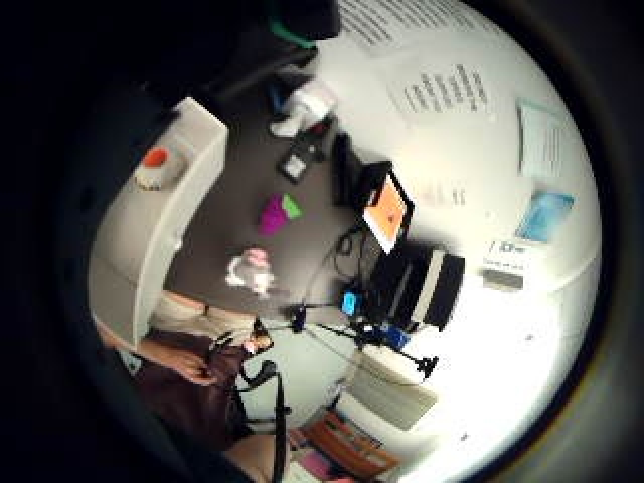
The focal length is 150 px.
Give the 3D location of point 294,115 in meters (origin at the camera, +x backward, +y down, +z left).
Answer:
(-0.373, -0.349, 0.095)

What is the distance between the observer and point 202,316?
16.27 inches

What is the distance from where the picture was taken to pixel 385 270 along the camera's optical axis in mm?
1110

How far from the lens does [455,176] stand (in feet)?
1.478

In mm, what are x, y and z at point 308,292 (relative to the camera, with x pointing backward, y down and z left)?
(-563, 232, 70)

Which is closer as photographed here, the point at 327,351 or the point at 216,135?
the point at 216,135

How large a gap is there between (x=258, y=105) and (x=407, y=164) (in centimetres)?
58.5

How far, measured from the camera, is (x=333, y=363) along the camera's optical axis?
1861mm

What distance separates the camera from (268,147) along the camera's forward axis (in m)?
0.401

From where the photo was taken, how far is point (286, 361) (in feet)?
4.481

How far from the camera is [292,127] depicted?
387mm

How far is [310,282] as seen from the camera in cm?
56.5

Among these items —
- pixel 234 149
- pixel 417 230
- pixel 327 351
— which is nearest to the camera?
pixel 234 149

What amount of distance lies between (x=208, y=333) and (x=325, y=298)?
0.485 m

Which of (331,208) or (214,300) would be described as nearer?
(214,300)

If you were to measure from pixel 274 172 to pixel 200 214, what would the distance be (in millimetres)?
242

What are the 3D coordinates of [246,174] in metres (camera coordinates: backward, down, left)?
(-0.375, -0.164, 0.223)

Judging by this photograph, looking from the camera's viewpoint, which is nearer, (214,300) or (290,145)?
(214,300)

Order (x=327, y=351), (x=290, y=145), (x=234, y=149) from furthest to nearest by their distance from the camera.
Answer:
(x=327, y=351)
(x=290, y=145)
(x=234, y=149)

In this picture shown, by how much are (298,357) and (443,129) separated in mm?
2237

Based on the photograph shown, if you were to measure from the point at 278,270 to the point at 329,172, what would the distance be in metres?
0.401

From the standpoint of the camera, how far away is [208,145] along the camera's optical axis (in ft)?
0.472

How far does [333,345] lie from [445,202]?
2.157 metres
